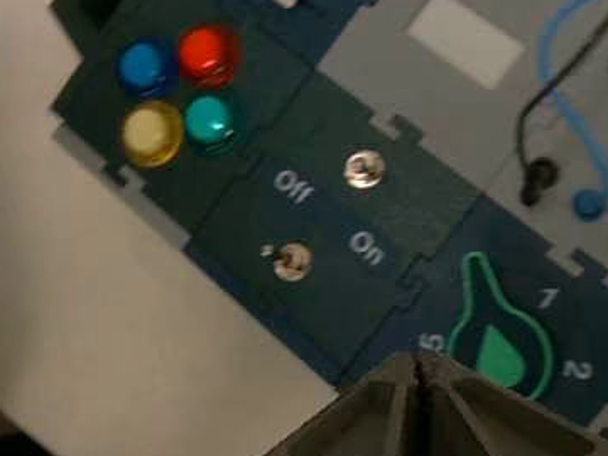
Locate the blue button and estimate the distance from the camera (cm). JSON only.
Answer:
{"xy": [144, 68], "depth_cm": 36.1}

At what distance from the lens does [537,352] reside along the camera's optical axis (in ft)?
0.889

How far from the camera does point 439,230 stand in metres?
0.310

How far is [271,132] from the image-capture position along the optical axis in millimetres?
343

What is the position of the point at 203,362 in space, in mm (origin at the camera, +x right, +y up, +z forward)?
(-59, -82, 439)

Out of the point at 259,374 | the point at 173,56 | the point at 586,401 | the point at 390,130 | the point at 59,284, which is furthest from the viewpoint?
the point at 59,284

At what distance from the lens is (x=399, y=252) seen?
316 mm

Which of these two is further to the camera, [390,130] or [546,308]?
[390,130]

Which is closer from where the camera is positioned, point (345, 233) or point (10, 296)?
point (345, 233)

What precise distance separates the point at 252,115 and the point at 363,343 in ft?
0.394

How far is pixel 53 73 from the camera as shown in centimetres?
50.1

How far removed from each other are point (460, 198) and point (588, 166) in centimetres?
5.5

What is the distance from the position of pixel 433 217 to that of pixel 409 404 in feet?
0.682

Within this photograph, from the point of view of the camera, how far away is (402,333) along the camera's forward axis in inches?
12.25

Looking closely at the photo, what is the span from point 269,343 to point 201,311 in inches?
1.91

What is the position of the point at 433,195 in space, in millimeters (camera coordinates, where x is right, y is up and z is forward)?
(57, 14, 313)

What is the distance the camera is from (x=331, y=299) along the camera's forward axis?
1.064 feet

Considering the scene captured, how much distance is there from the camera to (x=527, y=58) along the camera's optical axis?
305mm
